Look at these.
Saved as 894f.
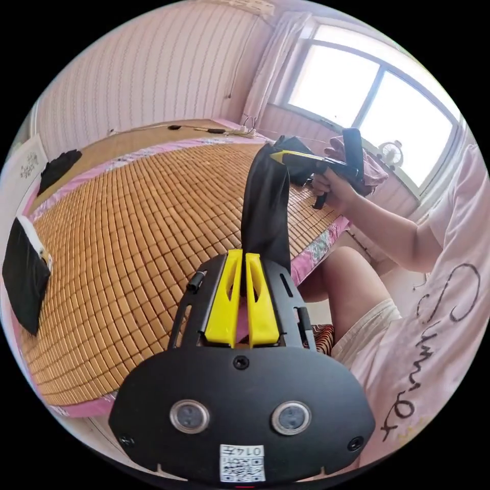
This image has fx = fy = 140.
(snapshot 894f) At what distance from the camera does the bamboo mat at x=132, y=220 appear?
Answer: I'd say 381 mm.
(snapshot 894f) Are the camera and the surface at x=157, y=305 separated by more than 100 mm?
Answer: Yes.
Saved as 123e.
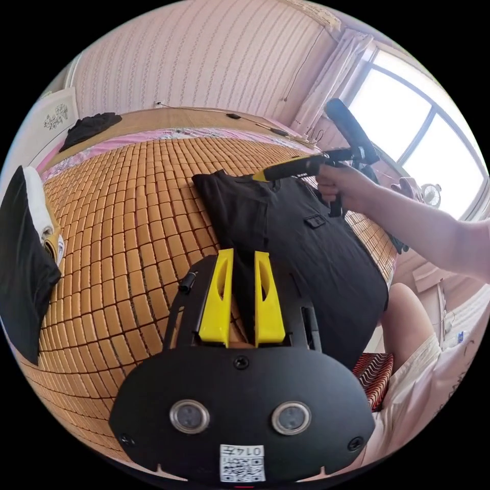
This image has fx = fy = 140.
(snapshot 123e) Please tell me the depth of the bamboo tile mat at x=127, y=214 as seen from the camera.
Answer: Roughly 225 mm from the viewpoint.
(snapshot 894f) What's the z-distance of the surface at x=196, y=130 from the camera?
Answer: I'd say 1020 mm.
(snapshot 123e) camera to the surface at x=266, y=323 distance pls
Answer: 66 mm from the camera.
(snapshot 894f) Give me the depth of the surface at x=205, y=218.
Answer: Close to 456 mm.
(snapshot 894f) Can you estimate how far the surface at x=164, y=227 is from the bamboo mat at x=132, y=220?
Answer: It's about 128 mm.
